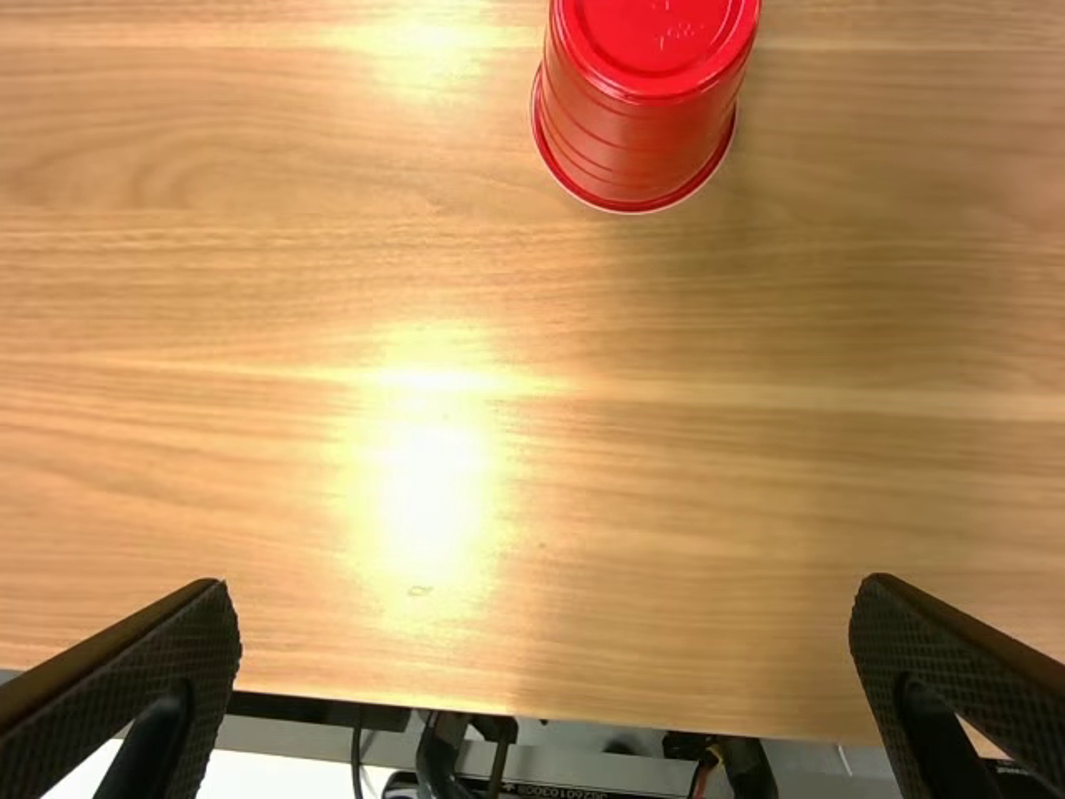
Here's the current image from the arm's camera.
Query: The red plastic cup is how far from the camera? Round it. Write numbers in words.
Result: twenty-one centimetres
